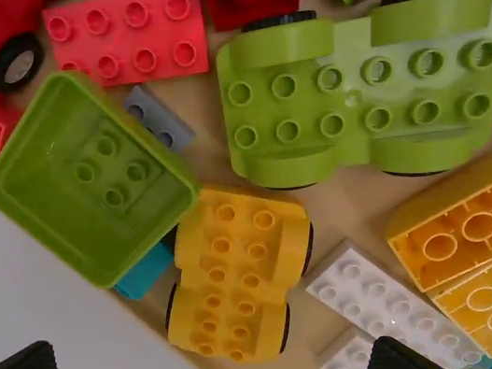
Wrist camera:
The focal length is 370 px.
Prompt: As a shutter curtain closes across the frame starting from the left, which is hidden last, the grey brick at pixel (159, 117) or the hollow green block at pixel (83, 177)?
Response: the grey brick

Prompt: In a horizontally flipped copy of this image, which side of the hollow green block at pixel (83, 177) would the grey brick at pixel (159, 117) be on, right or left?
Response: left

